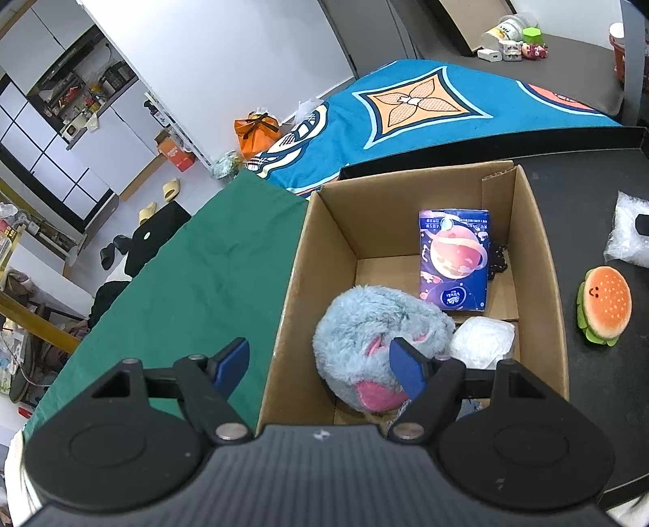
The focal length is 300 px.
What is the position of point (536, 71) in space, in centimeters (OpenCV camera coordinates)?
(41.2, -38.1, 36.3)

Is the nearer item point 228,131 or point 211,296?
point 211,296

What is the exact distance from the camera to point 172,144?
160.5 centimetres

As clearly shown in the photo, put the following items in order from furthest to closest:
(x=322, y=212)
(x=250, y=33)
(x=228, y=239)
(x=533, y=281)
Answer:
(x=250, y=33) → (x=228, y=239) → (x=322, y=212) → (x=533, y=281)

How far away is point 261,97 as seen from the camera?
47.76 inches

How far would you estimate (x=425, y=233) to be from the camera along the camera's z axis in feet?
0.645

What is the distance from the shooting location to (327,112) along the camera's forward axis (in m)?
0.458

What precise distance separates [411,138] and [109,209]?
2797mm

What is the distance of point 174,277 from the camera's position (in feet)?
1.372

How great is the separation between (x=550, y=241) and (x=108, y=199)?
3.130m

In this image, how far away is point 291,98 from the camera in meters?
1.284

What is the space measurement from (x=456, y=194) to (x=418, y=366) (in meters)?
0.137

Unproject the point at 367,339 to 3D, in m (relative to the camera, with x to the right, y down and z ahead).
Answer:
(0.026, 0.037, 0.161)

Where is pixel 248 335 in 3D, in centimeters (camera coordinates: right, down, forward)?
(-7.4, 6.7, 30.4)

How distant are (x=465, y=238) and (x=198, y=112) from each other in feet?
4.338

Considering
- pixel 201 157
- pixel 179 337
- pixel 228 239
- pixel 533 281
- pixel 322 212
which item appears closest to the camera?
pixel 533 281

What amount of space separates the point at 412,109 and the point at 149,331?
50.2 cm

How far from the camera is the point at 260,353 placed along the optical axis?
28.6 cm

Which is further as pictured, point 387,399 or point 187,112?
point 187,112

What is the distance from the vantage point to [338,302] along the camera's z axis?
0.177 m

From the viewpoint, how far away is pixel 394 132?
1.223ft

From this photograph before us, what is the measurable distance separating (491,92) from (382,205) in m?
0.316
